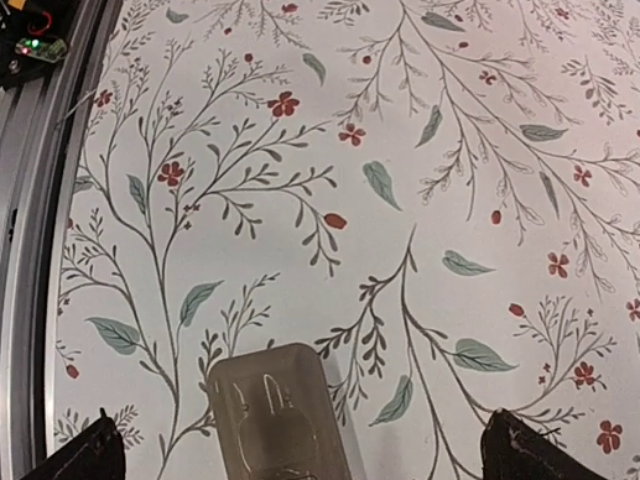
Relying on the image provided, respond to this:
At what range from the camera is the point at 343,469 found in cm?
14.9

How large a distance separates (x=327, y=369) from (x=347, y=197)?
86 mm

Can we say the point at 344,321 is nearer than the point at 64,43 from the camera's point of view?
Yes

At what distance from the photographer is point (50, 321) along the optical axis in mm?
194

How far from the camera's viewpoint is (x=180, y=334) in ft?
0.622

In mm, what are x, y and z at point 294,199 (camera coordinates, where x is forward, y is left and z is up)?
(215, 13, 21)

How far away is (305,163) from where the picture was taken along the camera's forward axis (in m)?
0.224

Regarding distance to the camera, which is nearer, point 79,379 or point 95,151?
point 79,379

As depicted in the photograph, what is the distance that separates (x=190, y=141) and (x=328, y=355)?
5.65 inches

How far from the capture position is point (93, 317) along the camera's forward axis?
0.635 feet

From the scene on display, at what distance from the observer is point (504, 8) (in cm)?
27.6

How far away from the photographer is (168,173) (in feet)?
0.739

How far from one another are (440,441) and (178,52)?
0.936ft

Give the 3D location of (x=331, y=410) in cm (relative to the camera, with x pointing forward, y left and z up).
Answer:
(16.0, -0.5, -6.8)

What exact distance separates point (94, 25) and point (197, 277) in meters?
0.255

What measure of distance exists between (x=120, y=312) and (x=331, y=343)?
10.6cm

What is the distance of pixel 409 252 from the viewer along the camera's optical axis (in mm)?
202

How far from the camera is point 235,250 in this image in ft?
0.675

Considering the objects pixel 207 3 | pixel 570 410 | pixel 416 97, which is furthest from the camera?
pixel 207 3

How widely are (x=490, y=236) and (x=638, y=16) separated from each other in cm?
30.7

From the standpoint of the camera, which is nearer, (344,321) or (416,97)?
(344,321)

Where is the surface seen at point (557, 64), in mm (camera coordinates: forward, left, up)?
(251, -171, 122)

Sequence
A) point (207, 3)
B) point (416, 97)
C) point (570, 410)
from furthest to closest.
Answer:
point (207, 3) > point (416, 97) > point (570, 410)
